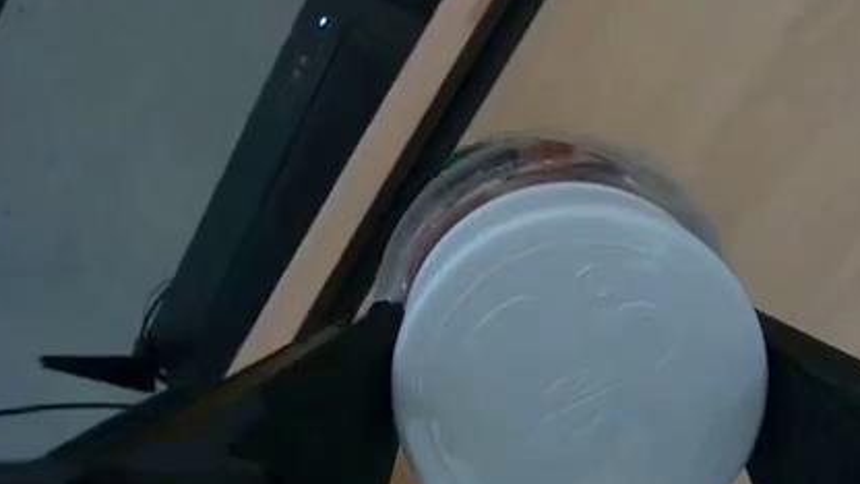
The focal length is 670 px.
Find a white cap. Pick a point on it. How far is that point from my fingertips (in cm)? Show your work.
Where the fingertips would meet: at (573, 342), depth ≈ 11.0 cm
White cap: at (577, 367), depth ≈ 8.7 cm
Forward = object depth - fingertip depth = 8.7 - 11.0 = -2.3 cm
Right of the fingertips ≈ -0.1 cm
Down from the fingertips ≈ -0.1 cm
Total distance = √(forward² + right² + down²) = √((-2.3)² + (-0.1)² + (-0.1)²) = 2.3 cm
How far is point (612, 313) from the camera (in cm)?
8.6
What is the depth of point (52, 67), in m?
1.197
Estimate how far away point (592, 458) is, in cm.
8.9
